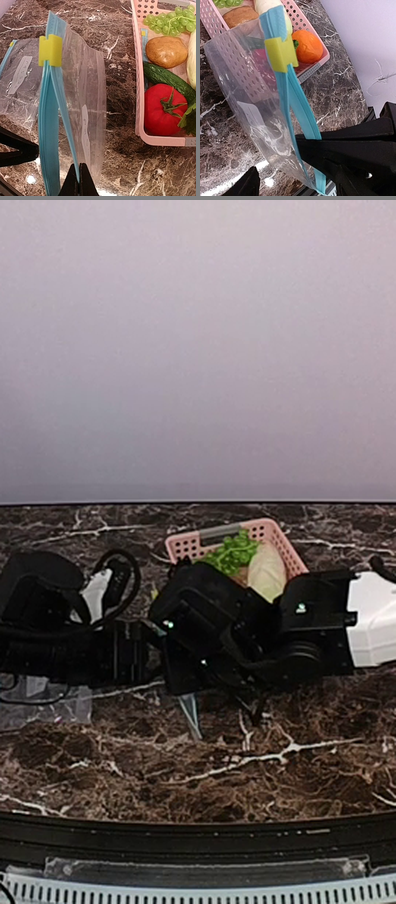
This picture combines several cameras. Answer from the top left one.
Sideways and up-down adjustment to point the claw at the red tomato located at (162, 108)? Use m. Reply in plain English.
Move the gripper 0.115 meters to the right and 0.002 meters up.
sideways offset the potato located at (165, 51) vs gripper
Use m. Reply in plain English.
Looks like 0.153 meters to the right.
How far forward along the gripper's axis does the red tomato located at (162, 108) sit relative to the gripper's fingertips? Use m. Reply in plain English.
The red tomato located at (162, 108) is 0.085 meters ahead.
The gripper must shift which way to line up with the cucumber located at (163, 79), left or right? Reply in plain English.
The cucumber located at (163, 79)? right.
Forward distance along the tool axis, fingertips to the cucumber located at (163, 79)? Use m. Reply in plain English.
0.139 meters more.
In the direction the gripper is pointing, how far off is the potato located at (165, 51)? Use m. Reply in plain English.
Roughly 0.157 meters ahead of the tips.
In the wrist-mounted camera's frame, is an up or a down shift needed to point at the cucumber located at (163, 79)? Reply in plain English.
The gripper should go up.
Give the vertical distance between the gripper's pointing direction and the potato located at (165, 51) in the hand-mounted camera view. Use m. Reply in plain English.
Looks like 0.073 meters up.
